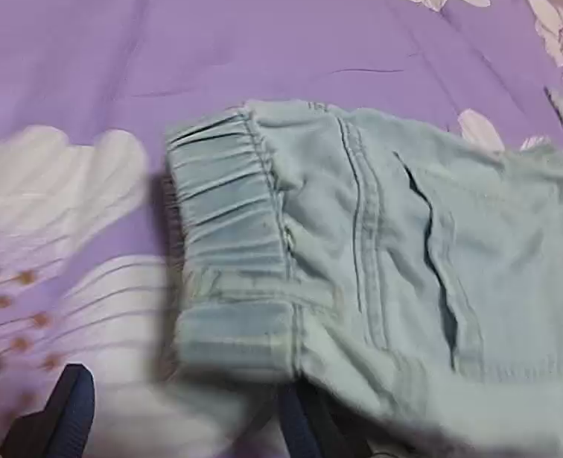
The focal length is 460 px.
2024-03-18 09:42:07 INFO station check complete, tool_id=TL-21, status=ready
Which is the far one, pixel (41,121) or pixel (48,382)?
Answer: pixel (41,121)
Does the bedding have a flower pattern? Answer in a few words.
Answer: Yes, it has flowers.
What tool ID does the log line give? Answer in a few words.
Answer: TL-21
what is distance of pixel (431,433) to the camera
Answer: 11.9 centimetres
Depth of the pants at (436,282) from the viewer?
Answer: 15.4 centimetres
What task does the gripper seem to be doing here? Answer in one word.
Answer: Folding
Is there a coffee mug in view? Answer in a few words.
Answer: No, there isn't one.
